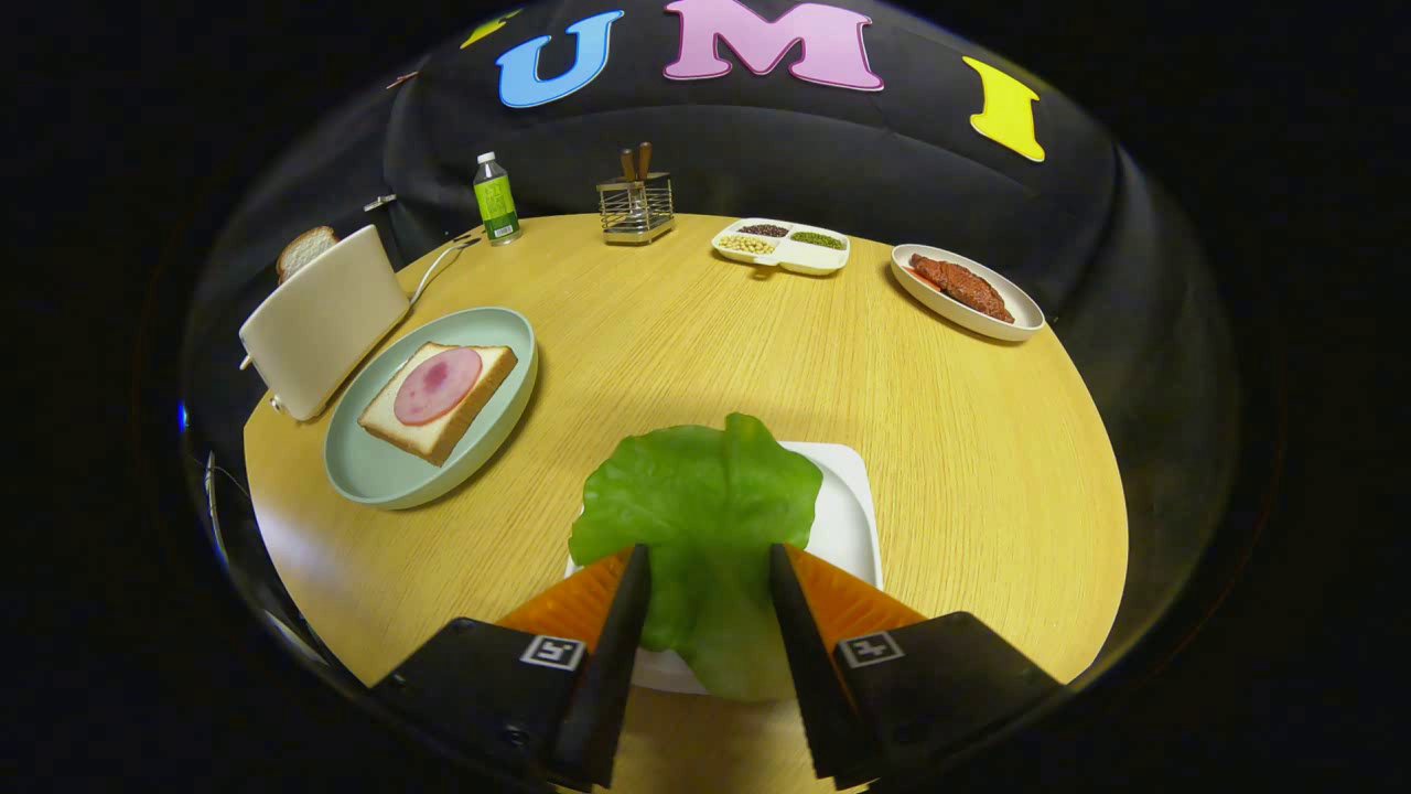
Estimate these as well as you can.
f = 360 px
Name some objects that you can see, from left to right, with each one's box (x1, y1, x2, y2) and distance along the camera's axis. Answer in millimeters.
bread slice: [358, 342, 517, 466]; 174 mm
pink ham slice: [394, 347, 483, 426]; 203 mm
green bottle: [473, 151, 523, 246]; 387 mm
metal wire basket: [596, 172, 676, 244]; 396 mm
white divided dish: [632, 442, 883, 695]; 151 mm
white divided dish: [711, 217, 850, 276]; 359 mm
cooked meat piece: [911, 254, 1014, 323]; 314 mm

